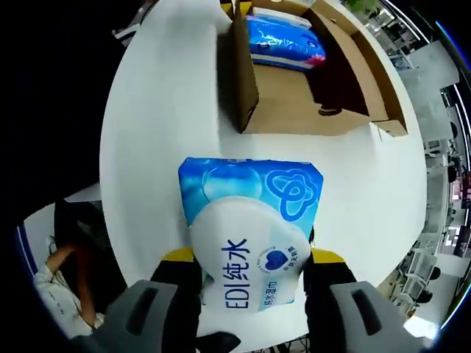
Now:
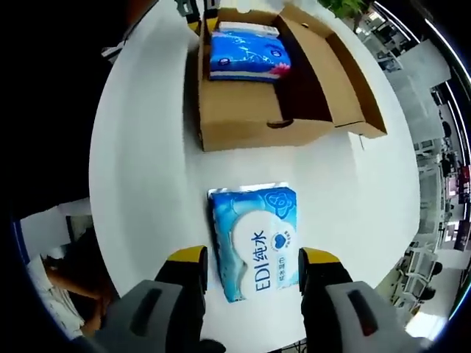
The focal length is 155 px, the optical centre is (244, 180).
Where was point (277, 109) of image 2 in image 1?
[312, 99]
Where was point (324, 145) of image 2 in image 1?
[352, 138]
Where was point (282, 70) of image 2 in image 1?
[317, 61]
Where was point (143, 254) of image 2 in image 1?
[165, 243]
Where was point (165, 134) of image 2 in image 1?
[197, 113]
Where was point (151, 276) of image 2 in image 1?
hidden
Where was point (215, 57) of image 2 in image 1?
[254, 40]
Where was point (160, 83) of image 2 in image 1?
[189, 61]
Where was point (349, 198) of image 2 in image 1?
[371, 191]
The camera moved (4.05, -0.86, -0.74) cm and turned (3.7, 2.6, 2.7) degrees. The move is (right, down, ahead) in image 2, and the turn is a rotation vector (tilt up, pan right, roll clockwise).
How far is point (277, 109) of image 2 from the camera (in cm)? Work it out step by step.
In image 1: (312, 99)
Lens distortion: too large to triangulate
Depth ≈ 24.2 cm
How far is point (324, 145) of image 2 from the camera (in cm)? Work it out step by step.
In image 1: (352, 138)
Lens distortion: too large to triangulate
Depth ≈ 25.6 cm
